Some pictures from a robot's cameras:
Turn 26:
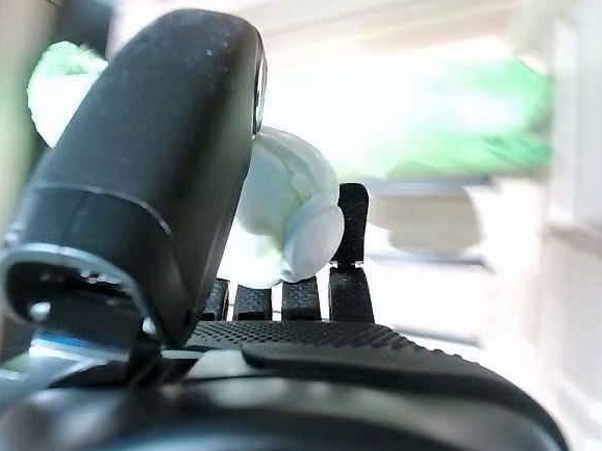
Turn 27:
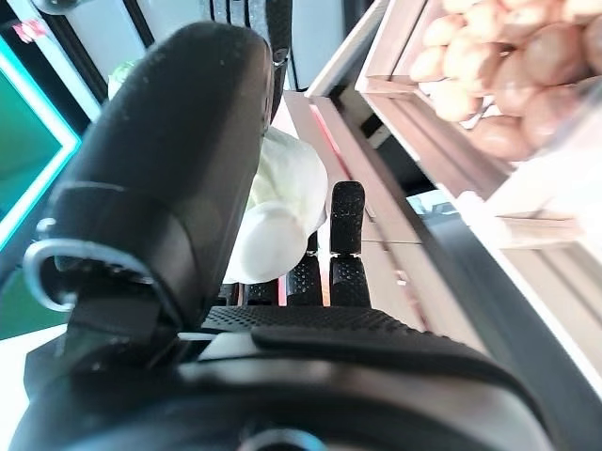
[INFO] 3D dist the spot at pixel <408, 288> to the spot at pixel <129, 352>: 275 millimeters.
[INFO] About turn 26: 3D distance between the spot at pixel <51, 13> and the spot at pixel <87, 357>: 312 millimeters.
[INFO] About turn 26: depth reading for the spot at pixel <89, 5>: 255 millimeters.
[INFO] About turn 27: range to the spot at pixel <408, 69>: 561 millimeters.
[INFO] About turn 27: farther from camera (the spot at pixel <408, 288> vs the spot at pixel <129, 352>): The spot at pixel <408, 288>.
